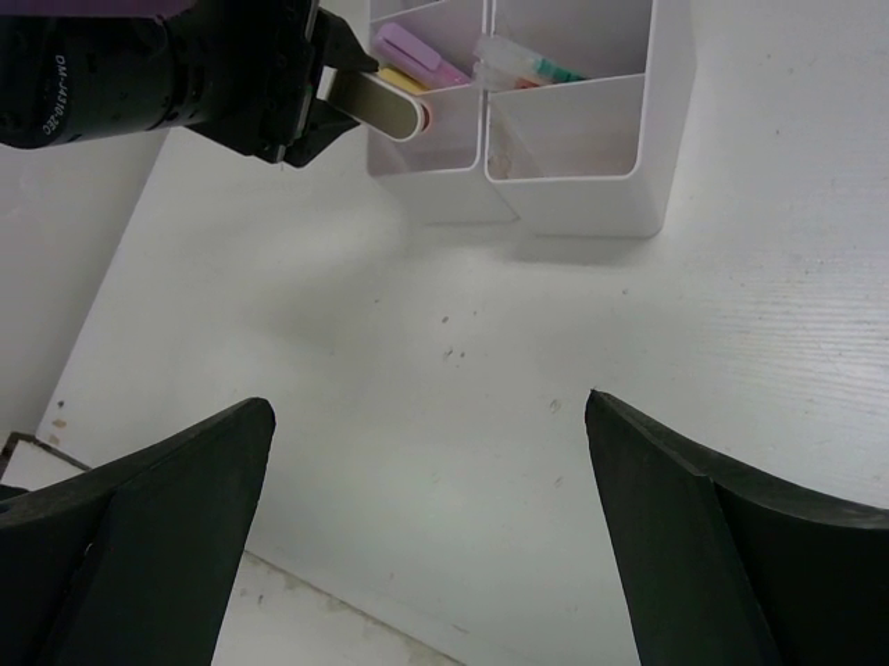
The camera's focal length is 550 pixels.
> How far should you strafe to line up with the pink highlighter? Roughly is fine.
Left: 27 mm
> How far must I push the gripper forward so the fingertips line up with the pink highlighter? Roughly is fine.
297 mm
